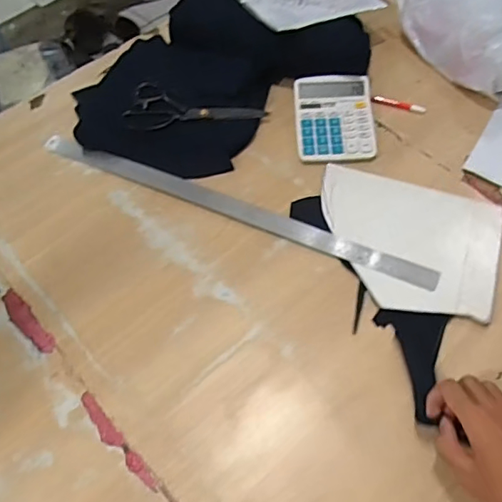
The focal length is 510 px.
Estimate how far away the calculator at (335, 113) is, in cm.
78.9
